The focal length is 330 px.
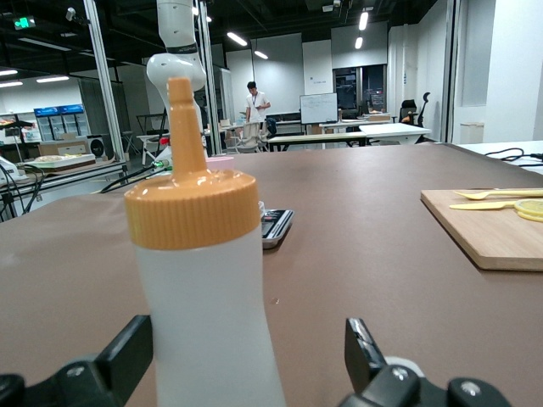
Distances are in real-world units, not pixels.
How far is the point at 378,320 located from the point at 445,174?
72.8 cm

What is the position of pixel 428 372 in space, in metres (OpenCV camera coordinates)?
(0.109, 0.119, 0.230)

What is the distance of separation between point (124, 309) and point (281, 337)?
0.172 m

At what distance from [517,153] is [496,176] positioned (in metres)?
0.472

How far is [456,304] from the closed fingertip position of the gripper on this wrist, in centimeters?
23.4

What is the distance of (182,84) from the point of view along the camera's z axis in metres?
0.135

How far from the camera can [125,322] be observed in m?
0.316

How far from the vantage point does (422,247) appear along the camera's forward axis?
43.7cm

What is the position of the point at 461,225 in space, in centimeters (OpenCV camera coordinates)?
(26.7, 3.0, 46.2)

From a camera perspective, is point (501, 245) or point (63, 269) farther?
point (63, 269)

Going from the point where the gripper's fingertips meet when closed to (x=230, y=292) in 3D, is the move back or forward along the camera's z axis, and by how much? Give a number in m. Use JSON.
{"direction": "back", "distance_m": 0.030}

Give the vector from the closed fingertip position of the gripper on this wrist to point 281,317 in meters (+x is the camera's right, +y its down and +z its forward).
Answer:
(0.018, 0.046, 0.144)

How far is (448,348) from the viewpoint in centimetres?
25.3

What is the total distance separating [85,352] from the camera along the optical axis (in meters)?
0.277

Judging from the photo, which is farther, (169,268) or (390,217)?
(390,217)

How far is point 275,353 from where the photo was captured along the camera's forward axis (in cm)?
26.2

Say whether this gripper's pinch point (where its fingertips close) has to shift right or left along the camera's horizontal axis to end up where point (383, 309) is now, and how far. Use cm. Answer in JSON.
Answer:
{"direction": "right", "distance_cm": 11.4}

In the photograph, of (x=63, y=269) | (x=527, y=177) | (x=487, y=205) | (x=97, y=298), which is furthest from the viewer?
(x=527, y=177)

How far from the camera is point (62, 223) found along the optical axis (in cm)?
67.2

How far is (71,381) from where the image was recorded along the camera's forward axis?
0.100 metres

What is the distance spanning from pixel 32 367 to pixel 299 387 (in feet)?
0.714

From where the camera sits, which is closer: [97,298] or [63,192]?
[97,298]

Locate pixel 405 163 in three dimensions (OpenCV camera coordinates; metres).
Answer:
(0.446, -0.141, 1.109)

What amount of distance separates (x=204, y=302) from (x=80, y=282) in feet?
1.163

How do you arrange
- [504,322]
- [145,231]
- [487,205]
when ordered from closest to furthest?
[145,231] → [504,322] → [487,205]

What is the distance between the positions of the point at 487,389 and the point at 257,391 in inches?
3.65

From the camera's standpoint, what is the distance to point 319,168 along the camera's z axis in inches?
44.68
